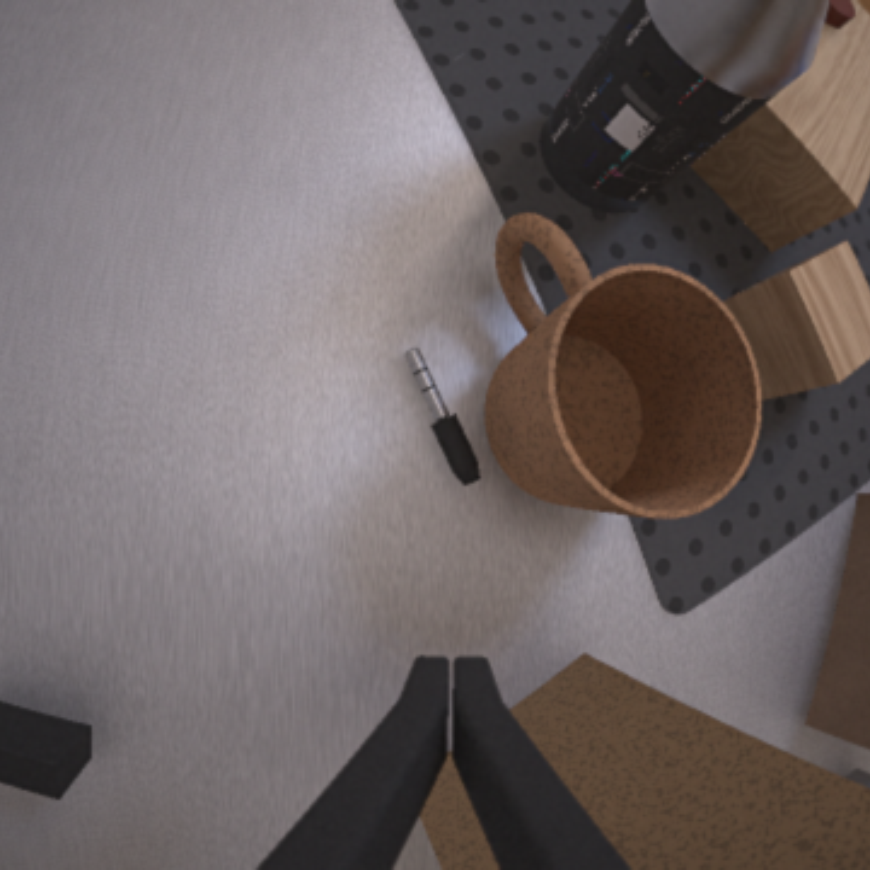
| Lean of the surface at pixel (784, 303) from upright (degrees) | 0 |
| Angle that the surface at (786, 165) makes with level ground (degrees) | 90 |
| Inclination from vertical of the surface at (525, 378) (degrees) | 2 |
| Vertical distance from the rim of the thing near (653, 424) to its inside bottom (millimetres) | 73 |
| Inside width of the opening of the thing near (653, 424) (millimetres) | 77 |
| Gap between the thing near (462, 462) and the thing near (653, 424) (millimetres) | 8 |
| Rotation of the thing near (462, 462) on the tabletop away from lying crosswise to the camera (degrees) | 64 |
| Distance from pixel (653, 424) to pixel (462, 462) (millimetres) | 85 |
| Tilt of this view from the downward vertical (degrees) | 13 |
